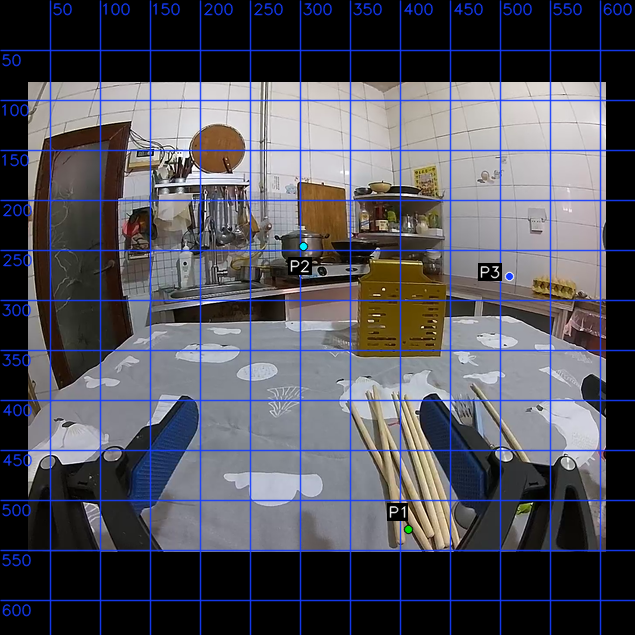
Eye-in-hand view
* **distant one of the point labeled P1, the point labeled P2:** point labeled P2
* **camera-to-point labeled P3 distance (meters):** 1.58
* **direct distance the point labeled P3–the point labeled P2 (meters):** 1.48
